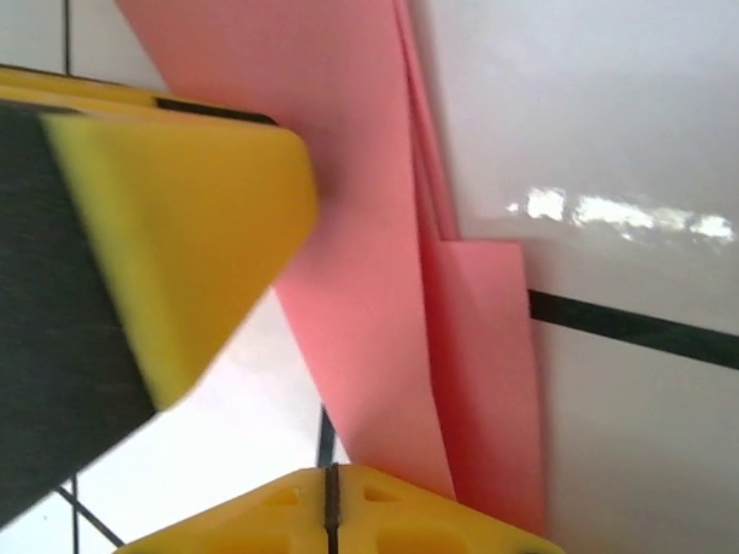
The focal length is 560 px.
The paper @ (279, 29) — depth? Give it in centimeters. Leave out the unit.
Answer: 9.8
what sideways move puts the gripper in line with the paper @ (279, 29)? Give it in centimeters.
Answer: 0.9 left
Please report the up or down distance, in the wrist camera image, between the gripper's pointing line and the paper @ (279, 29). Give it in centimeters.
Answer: 7.0 up
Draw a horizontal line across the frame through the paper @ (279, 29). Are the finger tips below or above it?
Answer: below
